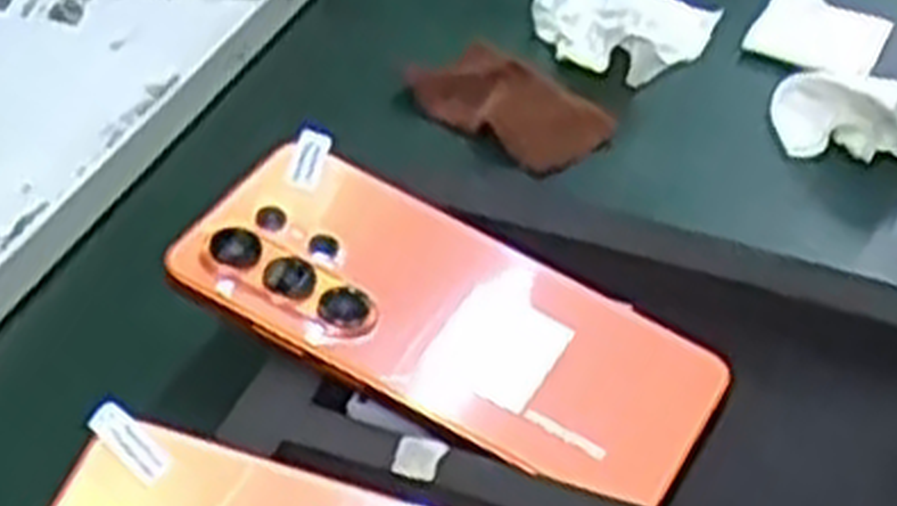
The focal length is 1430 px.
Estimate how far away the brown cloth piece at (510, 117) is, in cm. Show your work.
Opposite edges: (411, 68), (580, 160)
Actual size ≈ 7.8 cm
Size in pixels = √((580 − 411)² + (160 − 68)²) = 192 px
Distance from the camera = focal length × actual size / size in pixels = 1430 × 7.8 / 192 = 58.1 cm
